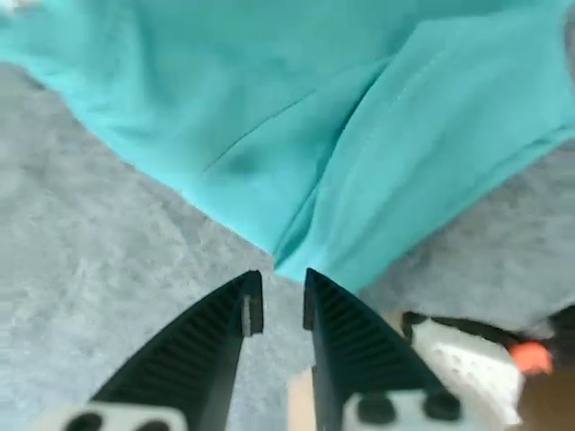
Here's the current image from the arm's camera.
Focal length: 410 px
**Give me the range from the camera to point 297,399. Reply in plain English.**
The depth of point 297,399 is 19.1 centimetres.

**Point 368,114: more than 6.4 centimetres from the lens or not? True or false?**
True

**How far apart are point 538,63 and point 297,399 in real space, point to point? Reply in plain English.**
The distance from point 538,63 to point 297,399 is 16.6 centimetres.

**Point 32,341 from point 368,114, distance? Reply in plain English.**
Measured point to point, point 32,341 and point 368,114 are 18.1 centimetres apart.

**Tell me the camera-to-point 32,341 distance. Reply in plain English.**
Seen from the camera, point 32,341 lies at a depth of 19.2 centimetres.

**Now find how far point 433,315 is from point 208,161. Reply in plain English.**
Point 208,161 and point 433,315 are 11.9 centimetres apart.

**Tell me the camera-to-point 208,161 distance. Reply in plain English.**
Relative to the camera, point 208,161 sits at a depth of 14.2 centimetres.

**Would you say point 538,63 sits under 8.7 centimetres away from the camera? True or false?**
False

